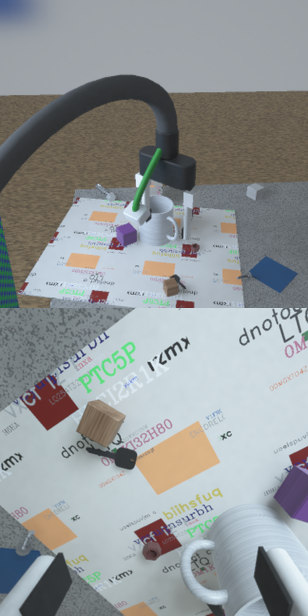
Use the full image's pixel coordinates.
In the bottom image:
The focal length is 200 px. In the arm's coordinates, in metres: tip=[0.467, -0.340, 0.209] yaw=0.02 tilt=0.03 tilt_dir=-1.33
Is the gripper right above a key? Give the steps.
Key: pixel (118, 457)
Going straight down, the gripper lands at: (167, 471)
Offset right in the picture ≈ -0.045 m
Offset up in the picture ≈ 0.019 m
Picture right, in the arm's axes = (cos(yaw), sin(yaw)) = (cos(0.02), sin(0.02)) = (1.000, 0.020)
Picture up, in the arm's axes = (-sin(yaw), cos(yaw)) = (-0.020, 1.000)
Move = offset right × picture right + offset up × picture up = -0.045 × (1.000, 0.020) + 0.019 × (-0.020, 1.000) = (-0.045, 0.018) m
New position = tip + move = (0.467, -0.340) + (-0.045, 0.018) = (0.422, -0.322) m
Length of the move = √((-0.045)² + 0.018²) = 0.048 m
Lined up (within 0.02 m)? 0.048 ≥ 0.02, so no
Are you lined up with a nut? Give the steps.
Nut: pixel (151, 554)
Going straight down, the gripper lands at: (167, 471)
Offset right in the picture ≈ -0.025 m
Offset up in the picture ≈ -0.107 m
Picture right, in the arm's axes = (cos(yaw), sin(yaw)) = (cos(0.02), sin(0.02)) = (1.000, 0.020)
Picture up, in the arm's axes = (-sin(yaw), cos(yaw)) = (-0.020, 1.000)
Move = offset right × picture right + offset up × picture up = -0.025 × (1.000, 0.020) + (-0.107) × (-0.020, 1.000) = (-0.023, -0.107) m
New position = tip + move = (0.467, -0.340) + (-0.023, -0.107) = (0.444, -0.447) m
Length of the move = √((-0.023)² + (-0.107)²) = 0.109 m
Lined up (within 0.02 m)? 0.109 ≥ 0.02, so no
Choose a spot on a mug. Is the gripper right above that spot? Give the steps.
Mug: pixel (240, 585)
Going straight down, the gripper lands at: (167, 471)
Offset right in the picture ≈ 0.054 m
Offset up in the picture ≈ -0.058 m
Picture right, in the arm's axes = (cos(yaw), sin(yaw)) = (cos(0.02), sin(0.02)) = (1.000, 0.020)
Picture up, in the arm's axes = (-sin(yaw), cos(yaw)) = (-0.020, 1.000)
Move = offset right × picture right + offset up × picture up = 0.054 × (1.000, 0.020) + (-0.058) × (-0.020, 1.000) = (0.055, -0.057) m
New position = tip + move = (0.467, -0.340) + (0.055, -0.057) = (0.522, -0.397) m
Length of the move = √(0.055² + (-0.057)²) = 0.079 m
Lined up (within 0.02 m)? 0.079 ≥ 0.02, so no
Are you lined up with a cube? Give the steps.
Cube: pixel (101, 422)
Going straight down, the gripper lands at: (167, 471)
Offset right in the picture ≈ -0.047 m
Offset up in the picture ≈ 0.056 m
Picture right, in the arm's axes = (cos(yaw), sin(yaw)) = (cos(0.02), sin(0.02)) = (1.000, 0.020)
Picture up, in the arm's axes = (-sin(yaw), cos(yaw)) = (-0.020, 1.000)
Move = offset right × picture right + offset up × picture up = -0.047 × (1.000, 0.020) + 0.056 × (-0.020, 1.000) = (-0.048, 0.055) m
New position = tip + move = (0.467, -0.340) + (-0.048, 0.055) = (0.419, -0.285) m
Length of the move = √((-0.048)² + 0.055²) = 0.073 m
Lined up (within 0.02 m)? 0.073 ≥ 0.02, so no
